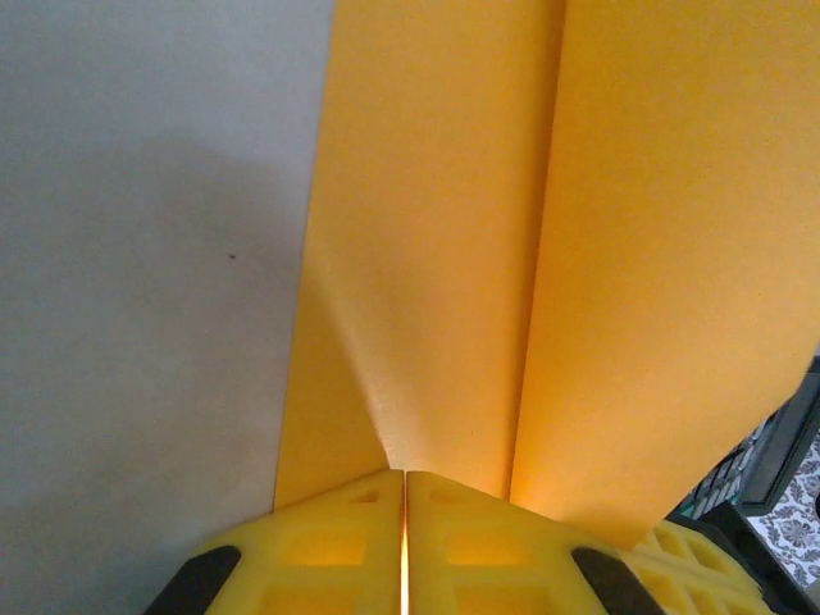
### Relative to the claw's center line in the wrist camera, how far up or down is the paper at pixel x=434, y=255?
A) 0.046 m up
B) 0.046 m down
A

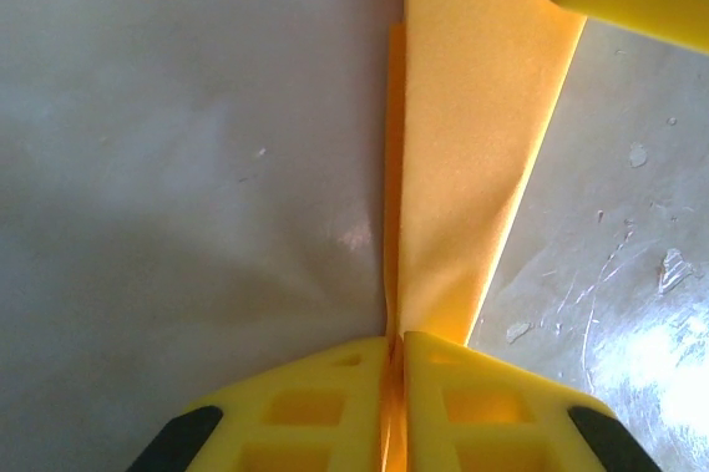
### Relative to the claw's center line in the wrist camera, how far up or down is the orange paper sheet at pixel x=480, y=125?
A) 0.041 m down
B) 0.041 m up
B

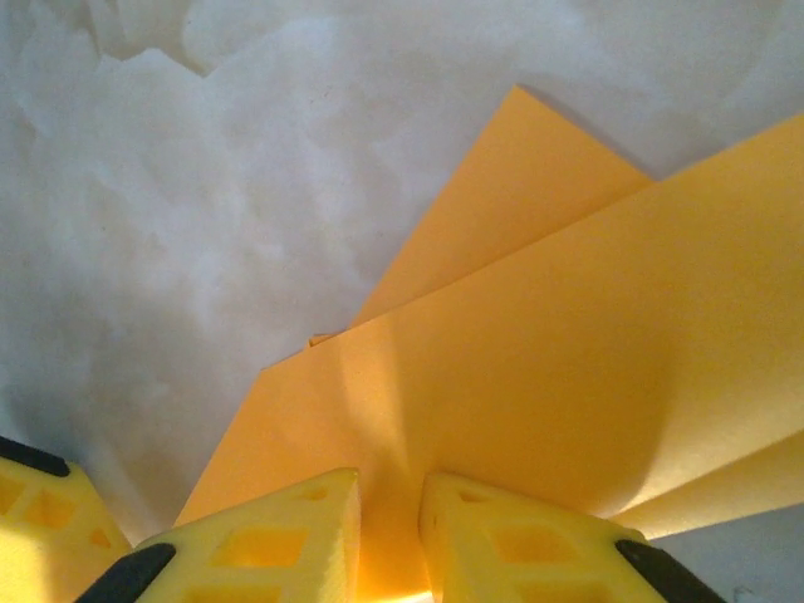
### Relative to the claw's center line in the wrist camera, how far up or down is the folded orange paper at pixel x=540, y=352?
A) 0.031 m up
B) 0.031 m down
A

